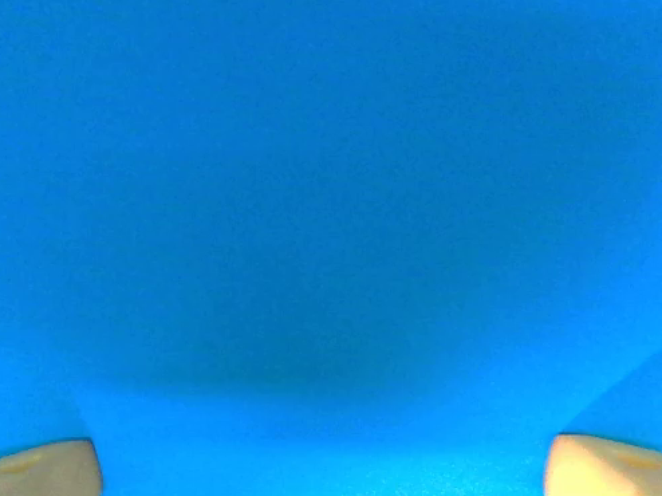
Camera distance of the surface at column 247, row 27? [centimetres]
It's 6.5 centimetres away.
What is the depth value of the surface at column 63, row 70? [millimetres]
The surface at column 63, row 70 sits about 66 millimetres away.
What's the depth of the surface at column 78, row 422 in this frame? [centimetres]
8.8 centimetres or so.
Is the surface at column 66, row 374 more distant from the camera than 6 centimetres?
Yes
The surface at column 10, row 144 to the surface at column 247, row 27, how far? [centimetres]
Roughly 3.6 centimetres.
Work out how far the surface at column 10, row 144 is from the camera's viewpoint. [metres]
Somewhere near 0.069 metres.
